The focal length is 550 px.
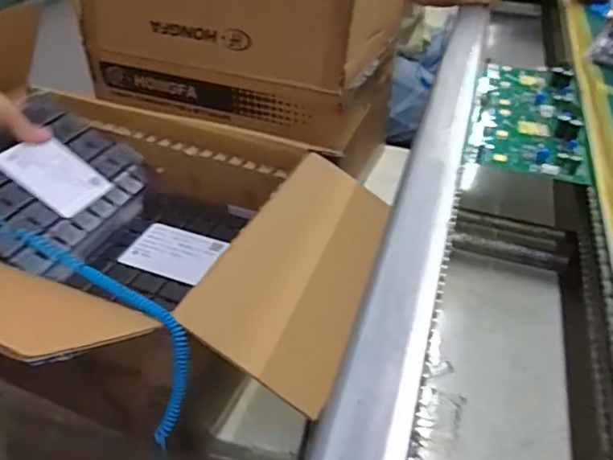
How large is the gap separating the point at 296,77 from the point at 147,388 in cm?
41.3

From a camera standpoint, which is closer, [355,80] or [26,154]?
[26,154]

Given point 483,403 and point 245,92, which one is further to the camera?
point 245,92

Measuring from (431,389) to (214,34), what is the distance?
0.523 m

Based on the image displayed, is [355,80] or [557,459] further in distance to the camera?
[355,80]

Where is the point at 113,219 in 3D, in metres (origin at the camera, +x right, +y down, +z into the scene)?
(-0.218, -0.012, 0.616)

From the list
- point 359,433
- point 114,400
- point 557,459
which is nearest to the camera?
point 359,433

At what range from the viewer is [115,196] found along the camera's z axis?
62.5cm

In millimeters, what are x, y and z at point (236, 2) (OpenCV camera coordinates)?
(-89, -288, 694)

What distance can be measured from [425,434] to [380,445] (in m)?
0.149

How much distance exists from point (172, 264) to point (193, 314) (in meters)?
0.181

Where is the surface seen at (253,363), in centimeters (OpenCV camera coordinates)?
(-4.0, 9.9, 40.6)

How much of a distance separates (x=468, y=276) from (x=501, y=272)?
1.60 inches

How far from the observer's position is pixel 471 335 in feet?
1.625

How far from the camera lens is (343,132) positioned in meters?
0.739

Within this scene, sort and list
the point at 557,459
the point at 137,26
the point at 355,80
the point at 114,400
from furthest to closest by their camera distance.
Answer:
the point at 137,26 > the point at 355,80 > the point at 114,400 > the point at 557,459

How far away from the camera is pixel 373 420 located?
29.8 cm

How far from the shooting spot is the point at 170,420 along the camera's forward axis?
15.95 inches

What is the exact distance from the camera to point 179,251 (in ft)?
1.953

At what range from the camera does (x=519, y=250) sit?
1.809 feet

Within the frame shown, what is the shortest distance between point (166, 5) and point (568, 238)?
0.579 meters

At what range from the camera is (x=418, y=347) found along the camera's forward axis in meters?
0.348

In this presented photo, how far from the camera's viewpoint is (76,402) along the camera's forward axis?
55.8 cm
